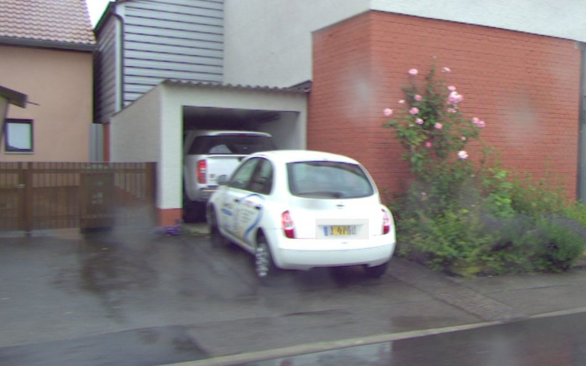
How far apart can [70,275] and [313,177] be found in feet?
17.4

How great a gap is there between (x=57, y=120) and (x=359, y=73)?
12055mm

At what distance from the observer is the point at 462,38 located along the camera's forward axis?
10.1 meters

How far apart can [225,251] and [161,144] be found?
2735mm

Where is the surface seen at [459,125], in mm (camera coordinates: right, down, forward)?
(2545, -849, 8978)

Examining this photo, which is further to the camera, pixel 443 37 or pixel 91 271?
pixel 91 271

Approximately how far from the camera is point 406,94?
9.72m

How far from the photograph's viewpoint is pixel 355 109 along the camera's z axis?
9831mm

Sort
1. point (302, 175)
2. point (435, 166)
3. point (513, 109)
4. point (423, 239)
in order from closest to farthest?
point (302, 175), point (423, 239), point (435, 166), point (513, 109)

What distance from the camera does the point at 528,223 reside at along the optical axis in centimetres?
816

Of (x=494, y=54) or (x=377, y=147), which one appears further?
(x=494, y=54)

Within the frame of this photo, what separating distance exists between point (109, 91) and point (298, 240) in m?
13.9

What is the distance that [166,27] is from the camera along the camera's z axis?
16.4 m

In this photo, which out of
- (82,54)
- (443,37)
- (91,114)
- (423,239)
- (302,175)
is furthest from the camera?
(91,114)

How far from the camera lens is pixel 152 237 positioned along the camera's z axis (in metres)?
10.5

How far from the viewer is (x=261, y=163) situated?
718 centimetres

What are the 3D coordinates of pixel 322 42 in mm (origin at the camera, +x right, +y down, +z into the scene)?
(557, -2427, 10850)

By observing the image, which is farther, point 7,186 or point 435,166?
point 7,186

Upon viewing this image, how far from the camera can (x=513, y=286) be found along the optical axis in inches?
299

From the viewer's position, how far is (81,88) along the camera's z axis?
19.0 meters

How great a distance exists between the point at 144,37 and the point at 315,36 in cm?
646

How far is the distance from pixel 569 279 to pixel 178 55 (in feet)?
38.7

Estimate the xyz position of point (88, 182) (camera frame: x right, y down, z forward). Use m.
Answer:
(-3.36, -0.02, 10.72)
